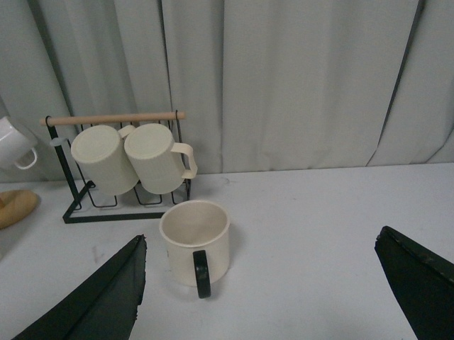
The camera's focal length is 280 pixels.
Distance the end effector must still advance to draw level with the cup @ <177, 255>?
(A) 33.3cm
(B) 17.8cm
B
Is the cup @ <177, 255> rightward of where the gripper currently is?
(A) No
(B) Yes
A
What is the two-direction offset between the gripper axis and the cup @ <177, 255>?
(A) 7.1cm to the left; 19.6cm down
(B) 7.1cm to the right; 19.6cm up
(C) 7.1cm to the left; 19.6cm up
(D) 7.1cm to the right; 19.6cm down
A
